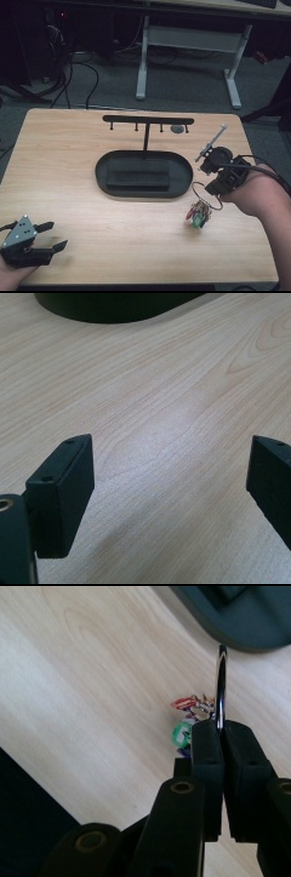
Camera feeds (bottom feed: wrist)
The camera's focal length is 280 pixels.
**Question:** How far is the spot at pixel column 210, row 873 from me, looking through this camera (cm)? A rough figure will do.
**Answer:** Maybe 31 cm.

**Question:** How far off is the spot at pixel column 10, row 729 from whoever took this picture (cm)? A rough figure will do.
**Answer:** 30 cm, roughly.

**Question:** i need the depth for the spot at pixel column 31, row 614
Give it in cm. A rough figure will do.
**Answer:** Maybe 29 cm.

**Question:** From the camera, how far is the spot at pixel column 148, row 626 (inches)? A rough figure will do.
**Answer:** About 11 in from the camera.

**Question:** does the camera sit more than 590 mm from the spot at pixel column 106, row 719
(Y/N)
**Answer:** N

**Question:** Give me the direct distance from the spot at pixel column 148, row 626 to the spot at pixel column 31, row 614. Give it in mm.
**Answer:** 112 mm

